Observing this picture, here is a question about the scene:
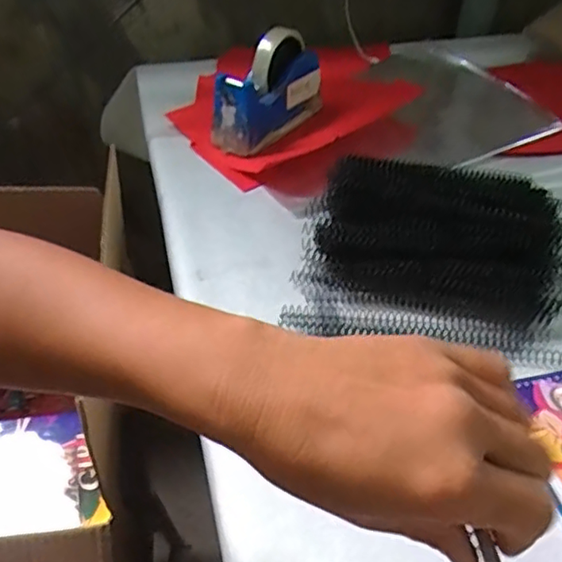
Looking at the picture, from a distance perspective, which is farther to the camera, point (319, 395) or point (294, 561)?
point (294, 561)

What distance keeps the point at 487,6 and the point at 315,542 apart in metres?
0.975

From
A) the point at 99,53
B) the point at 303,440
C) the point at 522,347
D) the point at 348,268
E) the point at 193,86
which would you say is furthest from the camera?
the point at 99,53

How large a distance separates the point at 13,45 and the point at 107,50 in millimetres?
169

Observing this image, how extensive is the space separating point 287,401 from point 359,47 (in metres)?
0.857

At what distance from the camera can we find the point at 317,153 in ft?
2.188

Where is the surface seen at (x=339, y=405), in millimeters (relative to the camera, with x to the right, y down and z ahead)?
(20, 43, 202)

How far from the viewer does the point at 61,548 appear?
0.499 meters

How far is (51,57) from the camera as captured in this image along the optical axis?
103.4 cm

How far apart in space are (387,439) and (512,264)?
38.3 centimetres

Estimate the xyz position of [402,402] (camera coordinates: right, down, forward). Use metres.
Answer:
(0.041, 0.041, 0.200)

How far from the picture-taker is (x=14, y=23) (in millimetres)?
920

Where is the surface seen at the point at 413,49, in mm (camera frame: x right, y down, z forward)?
(207, -363, 923)

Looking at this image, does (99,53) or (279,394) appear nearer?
(279,394)

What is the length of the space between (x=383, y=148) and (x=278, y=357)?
572 mm

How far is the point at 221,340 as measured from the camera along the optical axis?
0.222 metres

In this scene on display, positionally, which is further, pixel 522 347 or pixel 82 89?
pixel 82 89

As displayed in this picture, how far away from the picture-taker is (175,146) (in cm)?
72.0

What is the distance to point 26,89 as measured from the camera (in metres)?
1.078

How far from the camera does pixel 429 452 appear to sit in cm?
18.9

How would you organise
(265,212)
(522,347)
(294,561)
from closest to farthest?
(294,561), (522,347), (265,212)

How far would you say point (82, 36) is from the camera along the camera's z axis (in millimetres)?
1021

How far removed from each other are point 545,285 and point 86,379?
0.418m
